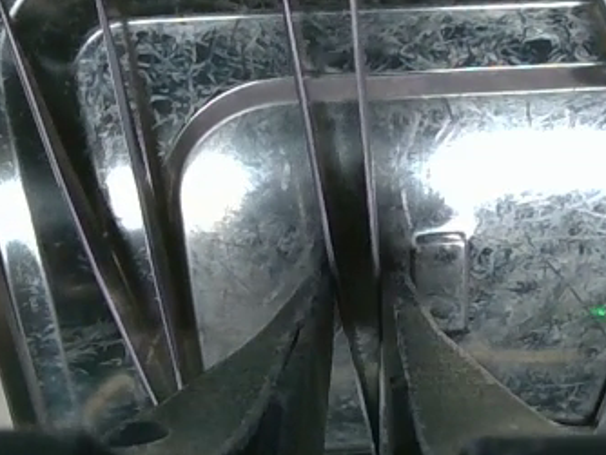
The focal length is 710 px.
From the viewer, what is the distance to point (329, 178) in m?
0.14

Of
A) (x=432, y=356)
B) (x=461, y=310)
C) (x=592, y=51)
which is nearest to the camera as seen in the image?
(x=432, y=356)

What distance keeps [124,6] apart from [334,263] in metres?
0.07

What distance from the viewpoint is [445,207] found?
14.5cm

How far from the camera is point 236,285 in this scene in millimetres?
156

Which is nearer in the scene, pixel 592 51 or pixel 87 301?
pixel 592 51

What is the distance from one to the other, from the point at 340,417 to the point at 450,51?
0.09 metres

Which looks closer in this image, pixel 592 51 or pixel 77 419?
pixel 592 51

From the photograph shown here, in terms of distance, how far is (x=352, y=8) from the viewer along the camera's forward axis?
0.13 meters

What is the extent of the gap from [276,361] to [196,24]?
67 mm

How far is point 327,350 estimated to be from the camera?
12.8cm

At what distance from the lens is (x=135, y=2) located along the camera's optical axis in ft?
0.43

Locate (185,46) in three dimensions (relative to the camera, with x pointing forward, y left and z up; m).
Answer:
(0.134, 0.022, 0.034)

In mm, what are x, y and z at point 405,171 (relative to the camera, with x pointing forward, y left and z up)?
(142, -21, 11)

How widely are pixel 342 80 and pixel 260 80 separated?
0.62 inches

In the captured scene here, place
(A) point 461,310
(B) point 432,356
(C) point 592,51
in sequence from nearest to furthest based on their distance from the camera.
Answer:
(B) point 432,356 < (C) point 592,51 < (A) point 461,310

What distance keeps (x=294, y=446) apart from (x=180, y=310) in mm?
77

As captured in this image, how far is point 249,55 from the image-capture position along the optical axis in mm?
134

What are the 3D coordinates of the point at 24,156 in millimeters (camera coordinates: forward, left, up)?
(143, 53, 14)

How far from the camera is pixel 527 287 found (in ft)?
0.50

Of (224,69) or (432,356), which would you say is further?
(224,69)

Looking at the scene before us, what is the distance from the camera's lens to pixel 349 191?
145 mm
